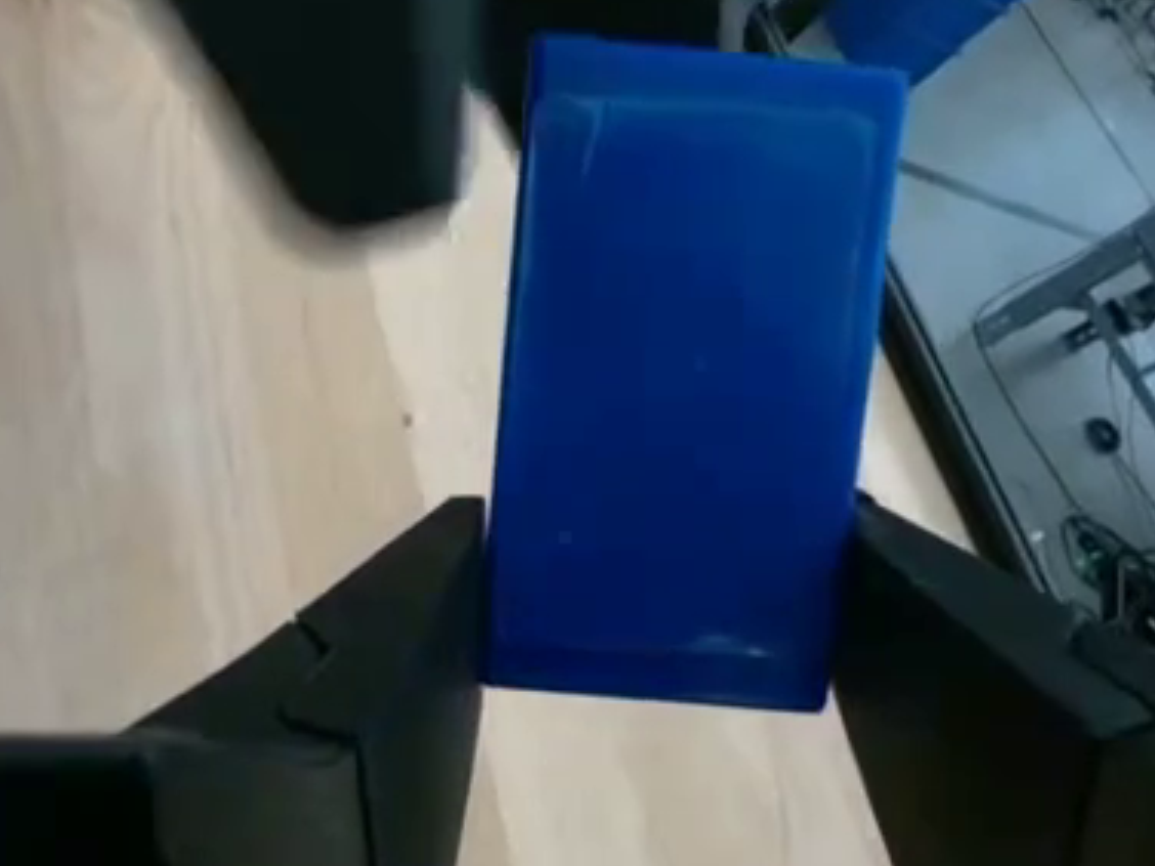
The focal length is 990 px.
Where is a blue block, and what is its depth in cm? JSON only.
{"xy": [708, 176], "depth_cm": 8.9}
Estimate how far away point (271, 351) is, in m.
0.277
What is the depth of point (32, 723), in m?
0.200
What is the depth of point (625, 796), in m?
0.280
